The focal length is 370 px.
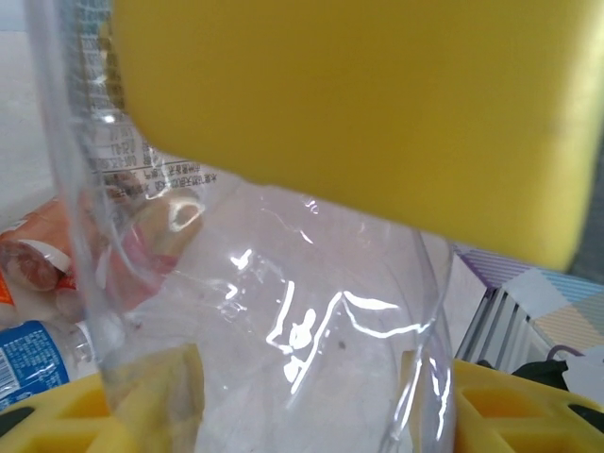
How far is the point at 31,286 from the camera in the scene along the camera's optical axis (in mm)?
307

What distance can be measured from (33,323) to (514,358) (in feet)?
2.199

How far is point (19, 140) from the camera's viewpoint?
1.278 feet

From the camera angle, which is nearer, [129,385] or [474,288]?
[129,385]

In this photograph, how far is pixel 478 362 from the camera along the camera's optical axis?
1.821 ft

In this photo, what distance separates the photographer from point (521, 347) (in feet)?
2.088

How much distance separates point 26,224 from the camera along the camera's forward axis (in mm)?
287

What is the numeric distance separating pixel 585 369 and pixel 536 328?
36.5 cm

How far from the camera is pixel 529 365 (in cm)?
42.5

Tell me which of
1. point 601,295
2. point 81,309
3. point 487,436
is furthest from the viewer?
point 601,295

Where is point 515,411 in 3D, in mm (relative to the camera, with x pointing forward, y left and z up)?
(63, -38, -32)

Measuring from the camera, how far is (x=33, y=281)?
0.302m

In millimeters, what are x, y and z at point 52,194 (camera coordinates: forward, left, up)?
(374, 249, 34)

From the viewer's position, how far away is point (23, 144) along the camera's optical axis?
389 mm

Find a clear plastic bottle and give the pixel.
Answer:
(283, 311)

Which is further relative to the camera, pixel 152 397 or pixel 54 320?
pixel 54 320

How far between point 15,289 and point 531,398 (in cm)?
37.1
